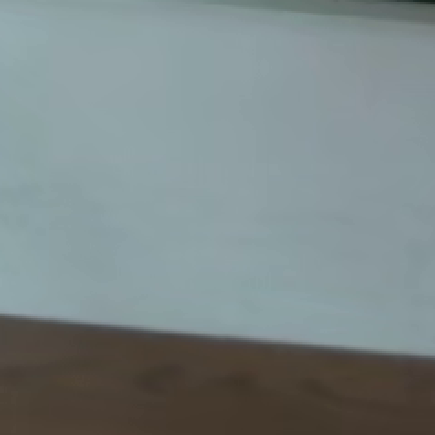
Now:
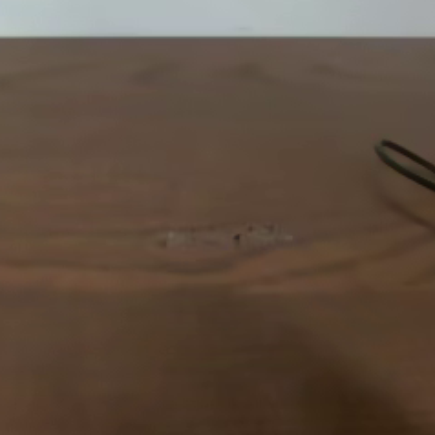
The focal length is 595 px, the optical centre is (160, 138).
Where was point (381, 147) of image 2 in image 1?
out of view
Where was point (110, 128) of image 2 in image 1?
out of view
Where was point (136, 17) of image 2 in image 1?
[142, 313]
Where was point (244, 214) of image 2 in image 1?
out of view
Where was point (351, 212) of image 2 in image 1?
out of view
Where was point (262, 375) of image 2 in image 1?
out of view
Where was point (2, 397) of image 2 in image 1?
out of view
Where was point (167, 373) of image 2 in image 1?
out of view
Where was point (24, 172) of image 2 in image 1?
out of view
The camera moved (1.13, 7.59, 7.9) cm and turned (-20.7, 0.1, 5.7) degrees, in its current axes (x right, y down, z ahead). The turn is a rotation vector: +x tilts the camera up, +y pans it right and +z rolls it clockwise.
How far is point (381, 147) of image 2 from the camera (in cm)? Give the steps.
Match in image 1: out of view, so can't triangulate
Depth ≈ 43.9 cm
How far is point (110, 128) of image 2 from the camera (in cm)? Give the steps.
Match in image 1: out of view, so can't triangulate
Depth ≈ 46.4 cm
